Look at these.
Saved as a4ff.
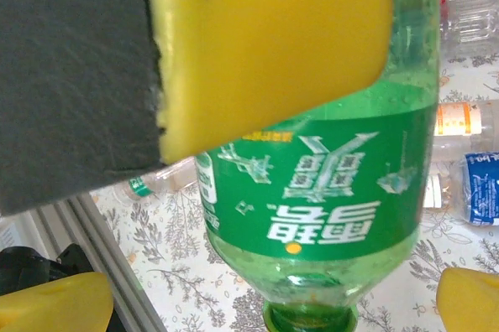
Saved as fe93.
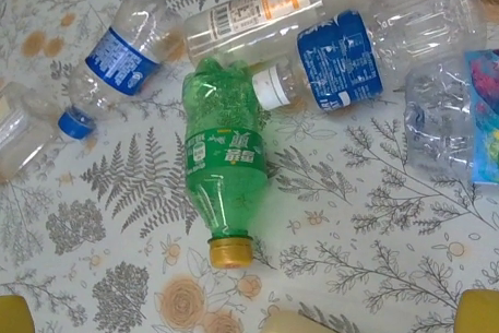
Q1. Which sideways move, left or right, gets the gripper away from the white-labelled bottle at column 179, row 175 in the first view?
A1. right

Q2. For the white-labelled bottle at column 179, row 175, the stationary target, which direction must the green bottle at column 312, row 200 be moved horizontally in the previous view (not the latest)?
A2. left

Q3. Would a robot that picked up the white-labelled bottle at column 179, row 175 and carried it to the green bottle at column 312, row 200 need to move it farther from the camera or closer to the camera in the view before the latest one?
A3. closer

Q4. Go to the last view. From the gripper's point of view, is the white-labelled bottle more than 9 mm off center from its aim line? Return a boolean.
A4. true

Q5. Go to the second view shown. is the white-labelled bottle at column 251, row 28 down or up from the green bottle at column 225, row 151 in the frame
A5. up

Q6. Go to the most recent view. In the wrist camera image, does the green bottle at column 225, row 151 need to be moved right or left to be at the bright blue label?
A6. right

